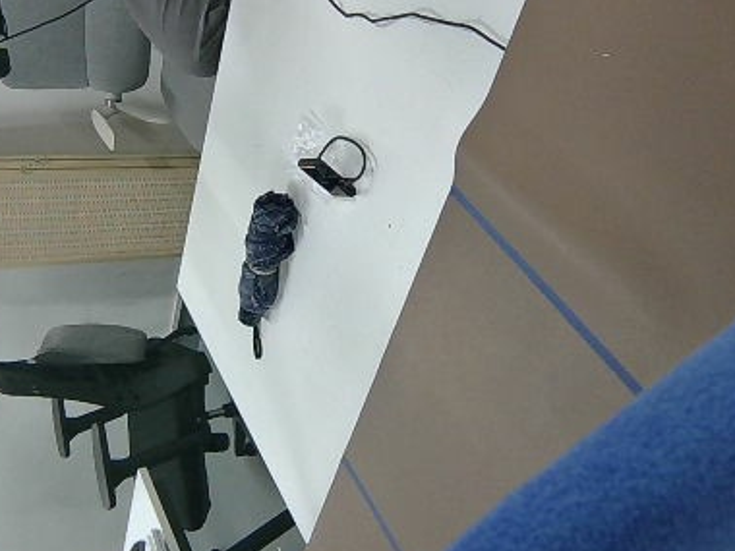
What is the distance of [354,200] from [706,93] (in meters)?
0.619

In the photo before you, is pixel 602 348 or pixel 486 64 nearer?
pixel 602 348

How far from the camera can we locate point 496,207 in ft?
2.542

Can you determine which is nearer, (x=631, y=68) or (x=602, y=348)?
(x=631, y=68)

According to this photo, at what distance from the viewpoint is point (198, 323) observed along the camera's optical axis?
1687 millimetres

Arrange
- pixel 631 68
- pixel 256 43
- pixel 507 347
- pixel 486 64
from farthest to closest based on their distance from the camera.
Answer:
pixel 256 43 → pixel 486 64 → pixel 507 347 → pixel 631 68

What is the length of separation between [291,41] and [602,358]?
28.48 inches

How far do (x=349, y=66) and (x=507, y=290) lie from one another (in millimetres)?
465

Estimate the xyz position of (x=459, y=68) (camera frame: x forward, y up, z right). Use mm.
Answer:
(944, 220, 98)

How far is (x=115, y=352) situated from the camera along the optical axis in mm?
2758

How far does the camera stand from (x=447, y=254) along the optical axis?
2.766 feet

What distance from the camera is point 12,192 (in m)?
2.643

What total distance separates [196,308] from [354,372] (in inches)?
21.93

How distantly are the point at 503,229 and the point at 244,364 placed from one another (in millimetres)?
854

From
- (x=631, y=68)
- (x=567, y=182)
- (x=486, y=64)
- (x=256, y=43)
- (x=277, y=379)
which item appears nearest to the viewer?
(x=631, y=68)

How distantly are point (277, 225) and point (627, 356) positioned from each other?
0.690 m

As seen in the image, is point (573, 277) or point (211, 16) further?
point (211, 16)

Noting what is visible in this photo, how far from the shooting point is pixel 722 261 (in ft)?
1.974

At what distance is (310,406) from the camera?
1351mm

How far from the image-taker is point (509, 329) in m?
0.788

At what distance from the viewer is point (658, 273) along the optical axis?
0.645 metres

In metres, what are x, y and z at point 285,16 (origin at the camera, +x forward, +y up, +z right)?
(1.240, 0.368, -0.116)

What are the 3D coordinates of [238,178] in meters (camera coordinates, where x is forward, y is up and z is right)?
(1.447, 0.158, -0.210)
